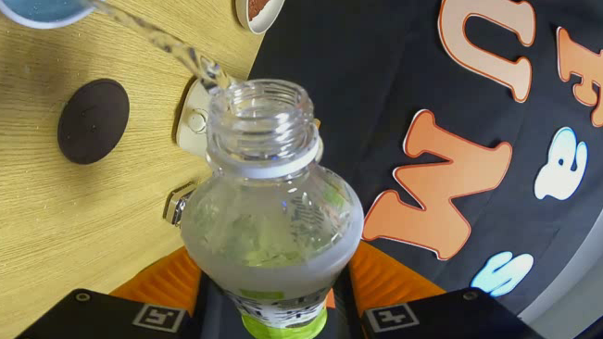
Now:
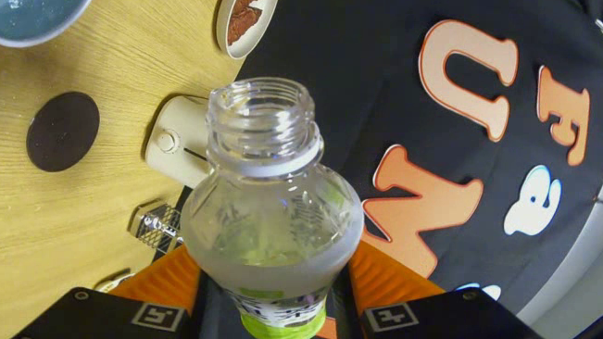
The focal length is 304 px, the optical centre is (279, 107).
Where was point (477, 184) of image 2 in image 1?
[506, 148]
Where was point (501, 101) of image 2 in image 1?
[523, 62]
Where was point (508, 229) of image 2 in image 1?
[539, 193]
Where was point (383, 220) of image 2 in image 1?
[415, 188]
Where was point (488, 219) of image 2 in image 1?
[518, 184]
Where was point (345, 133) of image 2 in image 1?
[371, 102]
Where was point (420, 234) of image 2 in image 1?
[452, 201]
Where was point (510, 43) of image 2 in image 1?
[526, 5]
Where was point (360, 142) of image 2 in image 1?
[387, 109]
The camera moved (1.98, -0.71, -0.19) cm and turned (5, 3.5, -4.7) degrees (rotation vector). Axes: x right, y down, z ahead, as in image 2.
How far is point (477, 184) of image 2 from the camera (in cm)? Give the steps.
In image 1: (506, 148)
Lens distortion: too large to triangulate
Estimated depth ≈ 62.0 cm
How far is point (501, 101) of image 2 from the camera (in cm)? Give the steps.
In image 1: (523, 62)
Lens distortion: too large to triangulate
Estimated depth ≈ 66.2 cm
